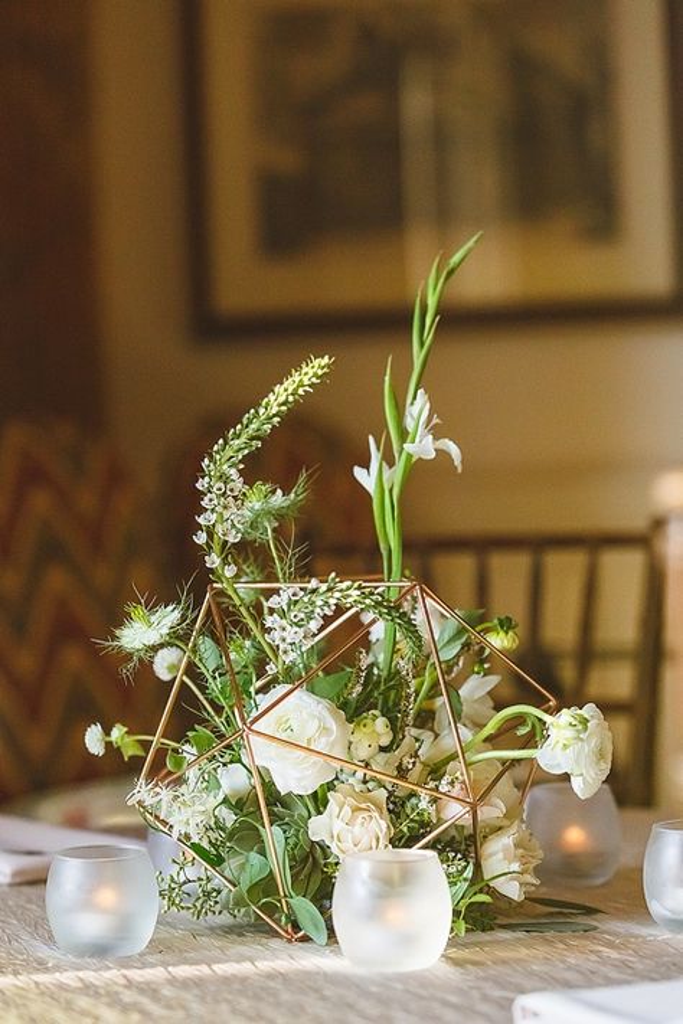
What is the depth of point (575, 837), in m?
1.967
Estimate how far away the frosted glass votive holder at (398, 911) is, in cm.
167.7
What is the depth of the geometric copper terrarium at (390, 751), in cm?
177.2
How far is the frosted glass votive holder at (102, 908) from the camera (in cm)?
174.2
